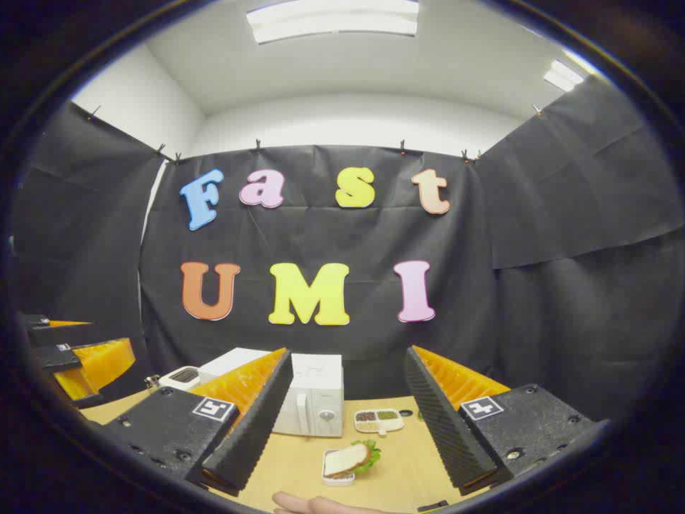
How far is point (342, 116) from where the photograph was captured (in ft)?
5.326

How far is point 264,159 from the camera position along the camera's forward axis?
1.098 meters

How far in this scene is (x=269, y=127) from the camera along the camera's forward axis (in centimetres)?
162.7

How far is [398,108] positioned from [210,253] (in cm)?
202.8

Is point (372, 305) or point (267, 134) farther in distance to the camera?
point (267, 134)

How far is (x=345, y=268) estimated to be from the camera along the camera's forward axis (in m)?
1.018

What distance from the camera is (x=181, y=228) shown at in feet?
2.977

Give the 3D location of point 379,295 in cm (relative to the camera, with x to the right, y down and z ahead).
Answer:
(16.3, 19.2, 97.5)

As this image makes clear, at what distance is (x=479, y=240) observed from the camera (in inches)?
38.67

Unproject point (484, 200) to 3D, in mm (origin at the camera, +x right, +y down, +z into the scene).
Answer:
(753, -347, 1019)

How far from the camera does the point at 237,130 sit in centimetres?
164.8

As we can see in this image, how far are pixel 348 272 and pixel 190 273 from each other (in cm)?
74.0

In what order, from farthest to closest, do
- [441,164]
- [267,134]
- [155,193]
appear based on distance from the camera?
[267,134]
[441,164]
[155,193]

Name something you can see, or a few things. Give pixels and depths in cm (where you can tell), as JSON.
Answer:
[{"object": "grille", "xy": [182, 376], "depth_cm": 50.6}, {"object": "small white tray", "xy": [338, 481]}, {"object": "microwave oven", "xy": [310, 403], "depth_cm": 47.6}]

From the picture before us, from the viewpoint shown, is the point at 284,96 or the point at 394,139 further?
the point at 284,96

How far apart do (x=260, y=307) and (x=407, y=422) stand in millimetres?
810

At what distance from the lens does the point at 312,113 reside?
1.650 meters

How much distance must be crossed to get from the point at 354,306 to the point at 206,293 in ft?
2.244
